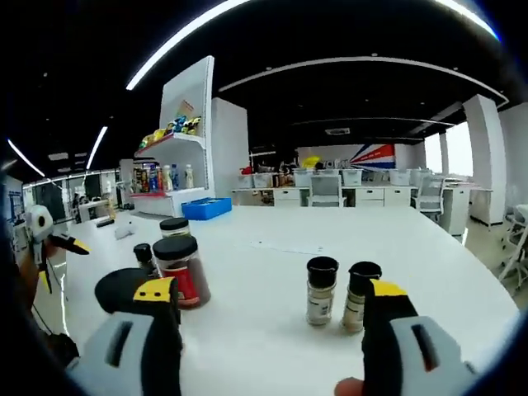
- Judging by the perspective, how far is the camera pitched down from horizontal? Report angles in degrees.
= 8
